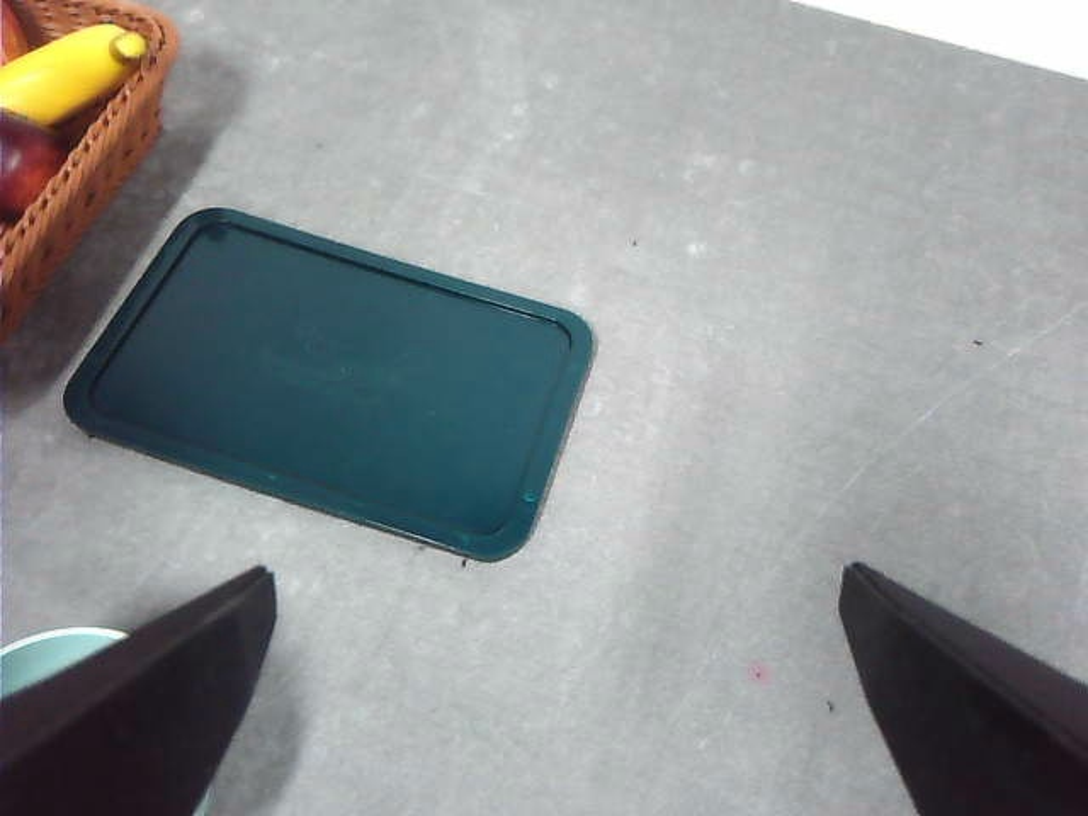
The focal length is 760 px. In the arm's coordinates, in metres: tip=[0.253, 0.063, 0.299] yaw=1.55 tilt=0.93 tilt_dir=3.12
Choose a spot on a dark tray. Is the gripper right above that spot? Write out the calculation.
Dark tray: pixel (281, 361)
Where the gripper would land: (548, 783)
Error right in the image: about -0.158 m
Error up in the image: about 0.215 m
Image right, in the arm's axes = (cos(yaw), sin(yaw)) = (cos(1.55), sin(1.55)) = (0.021, 1.000)
Image up, in the arm's axes = (-sin(yaw), cos(yaw)) = (-1.000, 0.021)
Move = error right * image right + error up * image up = -0.158 * (0.021, 1.000) + 0.215 * (-1.000, 0.021) = (-0.218, -0.153) m
Goal = tip + move = (0.253, 0.063) + (-0.218, -0.153) = (0.035, -0.090) m
Distance to move = sqrt((-0.218)^2 + (-0.153)^2) = 0.266 m
Lined up (within 0.02 m)? 0.266 >= 0.02, so no
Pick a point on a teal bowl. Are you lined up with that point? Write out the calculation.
Teal bowl: pixel (39, 655)
Where the gripper would land: (548, 783)
Error right in the image: about -0.217 m
Error up in the image: about 0.039 m
Image right, in the arm's axes = (cos(yaw), sin(yaw)) = (cos(1.55), sin(1.55)) = (0.021, 1.000)
Image up, in the arm's axes = (-sin(yaw), cos(yaw)) = (-1.000, 0.021)
Move = error right * image right + error up * image up = -0.217 * (0.021, 1.000) + 0.039 * (-1.000, 0.021) = (-0.044, -0.216) m
Goal = tip + move = (0.253, 0.063) + (-0.044, -0.216) = (0.209, -0.153) m
Distance to move = sqrt((-0.044)^2 + (-0.216)^2) = 0.220 m
Lined up (within 0.02 m)? 0.220 >= 0.02, so no
